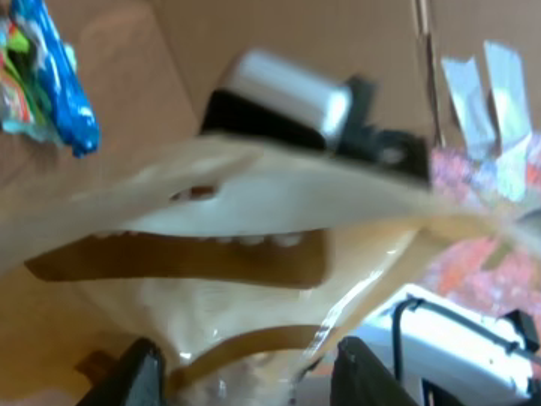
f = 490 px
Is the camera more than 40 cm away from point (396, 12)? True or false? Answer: True
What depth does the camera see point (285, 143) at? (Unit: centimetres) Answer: Approximately 16 cm.
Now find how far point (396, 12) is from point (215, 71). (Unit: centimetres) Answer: It comes to 33 cm.
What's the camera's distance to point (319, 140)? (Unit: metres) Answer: Around 0.15 m.
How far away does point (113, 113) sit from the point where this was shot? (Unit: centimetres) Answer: Maybe 67 cm.
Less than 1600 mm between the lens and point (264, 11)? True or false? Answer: True
